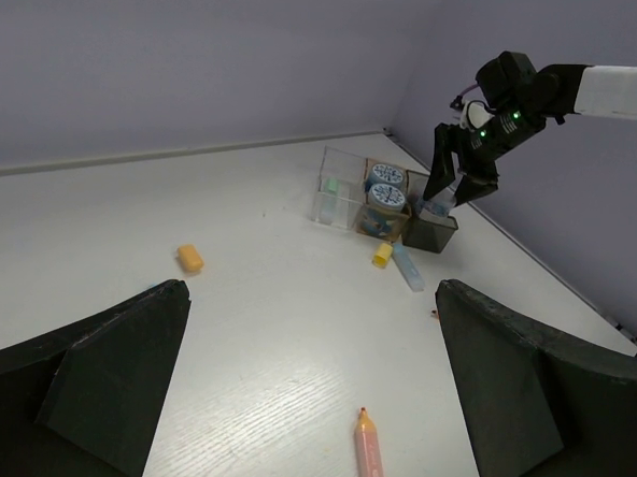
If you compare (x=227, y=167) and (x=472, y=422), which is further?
(x=227, y=167)

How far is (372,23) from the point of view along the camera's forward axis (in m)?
0.846

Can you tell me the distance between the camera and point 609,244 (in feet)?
2.447

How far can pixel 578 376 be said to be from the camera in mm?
66

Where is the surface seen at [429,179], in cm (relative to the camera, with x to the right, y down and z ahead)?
(18.6, -9.8, 69.8)

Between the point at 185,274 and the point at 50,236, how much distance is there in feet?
0.588

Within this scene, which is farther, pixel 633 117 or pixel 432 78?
pixel 432 78

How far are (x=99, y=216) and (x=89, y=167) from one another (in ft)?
0.442

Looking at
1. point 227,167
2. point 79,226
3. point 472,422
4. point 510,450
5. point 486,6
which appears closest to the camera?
point 510,450

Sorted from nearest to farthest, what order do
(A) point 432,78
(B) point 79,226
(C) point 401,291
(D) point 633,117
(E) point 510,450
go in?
1. (E) point 510,450
2. (D) point 633,117
3. (B) point 79,226
4. (C) point 401,291
5. (A) point 432,78

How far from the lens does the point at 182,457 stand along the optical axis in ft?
1.305

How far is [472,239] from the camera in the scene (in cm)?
80.6

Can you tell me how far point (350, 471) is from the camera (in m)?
0.427

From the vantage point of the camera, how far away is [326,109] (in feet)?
3.082

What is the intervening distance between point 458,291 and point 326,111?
34.17 inches

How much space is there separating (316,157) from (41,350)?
82.2 centimetres

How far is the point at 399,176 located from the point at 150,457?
57.3cm

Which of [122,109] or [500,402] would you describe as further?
[122,109]

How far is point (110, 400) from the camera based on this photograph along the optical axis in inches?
3.93

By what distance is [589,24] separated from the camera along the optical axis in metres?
0.699

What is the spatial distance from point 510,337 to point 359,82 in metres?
0.928

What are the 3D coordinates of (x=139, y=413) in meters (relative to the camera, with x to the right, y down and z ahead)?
(-0.049, 0.048, 0.115)

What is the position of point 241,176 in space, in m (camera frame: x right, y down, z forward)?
(-0.137, -0.111, 0.758)
